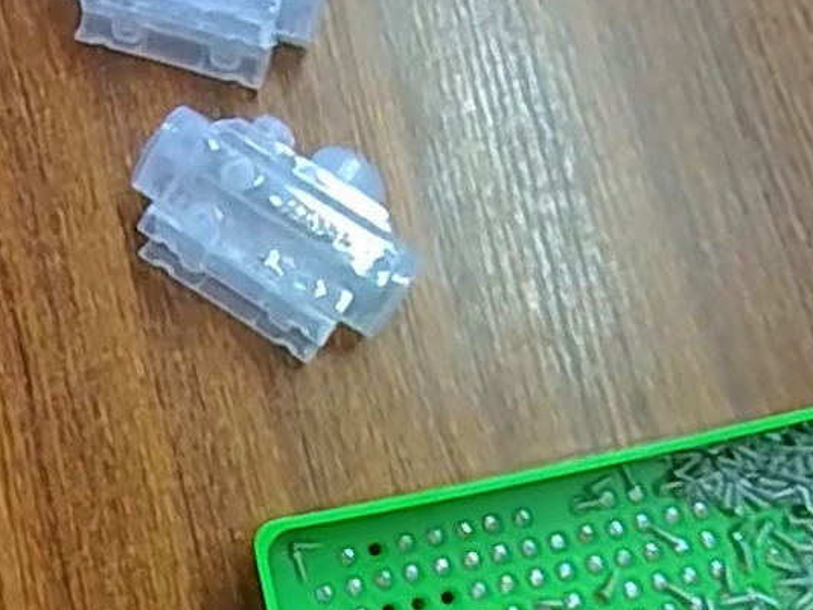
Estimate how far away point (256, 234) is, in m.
0.228
